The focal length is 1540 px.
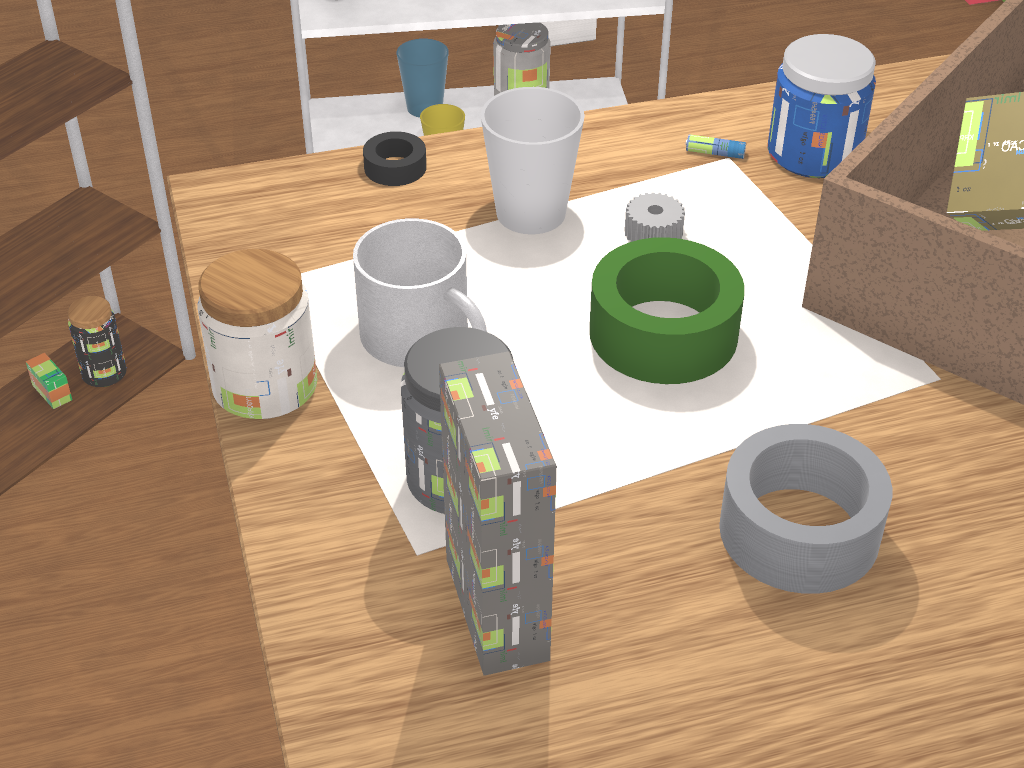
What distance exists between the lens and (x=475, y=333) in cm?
99.3

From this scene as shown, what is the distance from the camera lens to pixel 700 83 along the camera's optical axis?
314.1 cm

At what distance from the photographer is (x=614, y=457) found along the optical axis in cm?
106.5

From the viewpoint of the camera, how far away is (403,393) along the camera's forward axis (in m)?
0.979

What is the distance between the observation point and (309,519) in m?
1.023

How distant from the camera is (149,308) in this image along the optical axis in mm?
2621

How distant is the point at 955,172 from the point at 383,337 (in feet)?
1.481

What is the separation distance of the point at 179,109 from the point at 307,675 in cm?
231.6

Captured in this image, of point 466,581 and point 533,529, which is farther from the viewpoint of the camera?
point 466,581

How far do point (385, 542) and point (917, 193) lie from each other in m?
0.557

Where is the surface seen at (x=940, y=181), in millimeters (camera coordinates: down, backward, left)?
(-170, -1298, -361)

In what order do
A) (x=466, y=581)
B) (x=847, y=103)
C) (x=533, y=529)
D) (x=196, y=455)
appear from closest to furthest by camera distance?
(x=533, y=529)
(x=466, y=581)
(x=847, y=103)
(x=196, y=455)

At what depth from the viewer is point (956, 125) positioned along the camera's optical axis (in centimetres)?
128.1

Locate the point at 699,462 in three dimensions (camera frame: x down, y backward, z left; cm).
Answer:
(5.4, -106.3, -12.9)

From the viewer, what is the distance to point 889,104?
1390 mm

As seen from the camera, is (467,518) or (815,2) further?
(815,2)

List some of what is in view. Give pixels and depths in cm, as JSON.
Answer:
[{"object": "cup", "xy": [531, 166], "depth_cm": 119.1}]

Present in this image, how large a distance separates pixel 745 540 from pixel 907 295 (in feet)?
0.834
